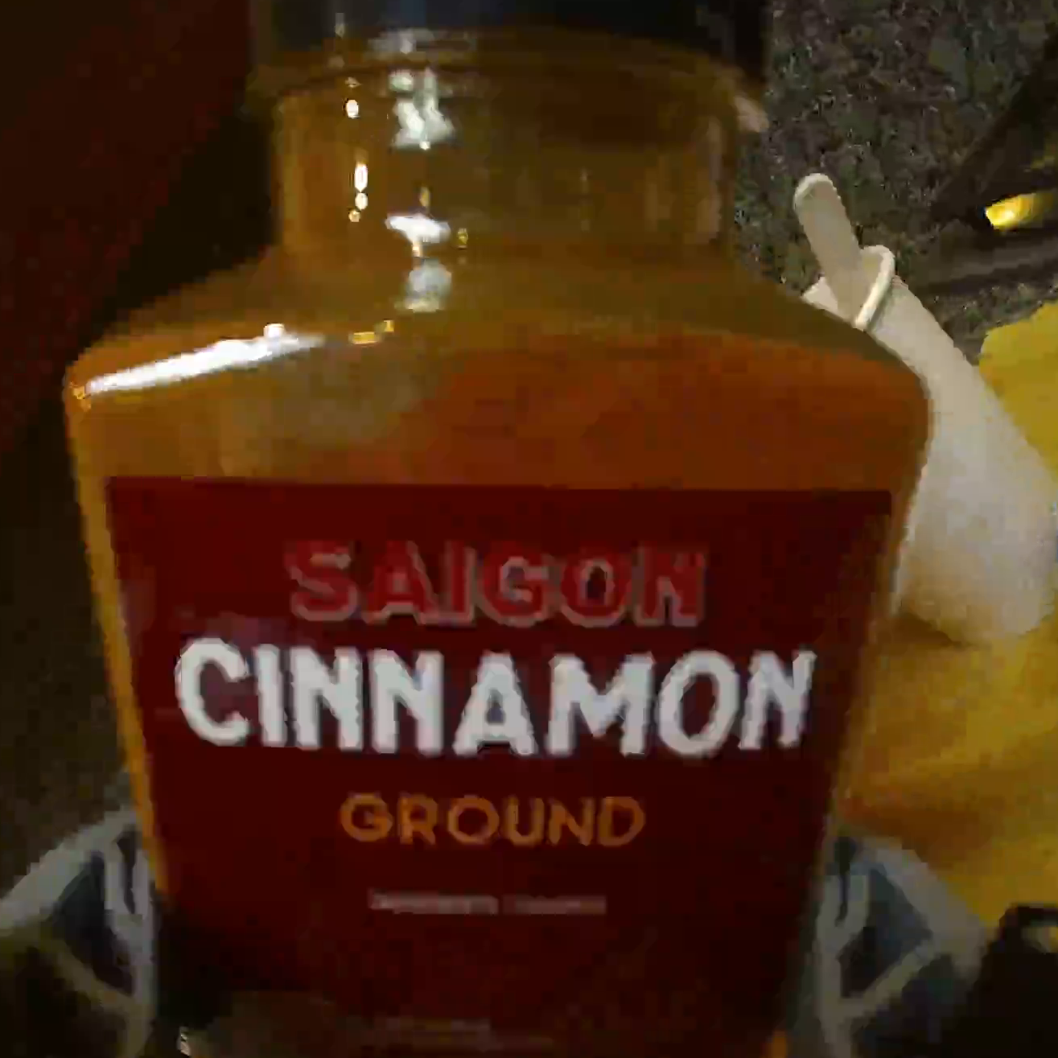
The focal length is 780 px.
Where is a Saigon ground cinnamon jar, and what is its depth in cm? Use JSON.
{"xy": [493, 515], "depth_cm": 6.3}
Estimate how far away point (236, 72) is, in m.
0.499
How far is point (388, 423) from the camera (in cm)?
6.1
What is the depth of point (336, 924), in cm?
7.7
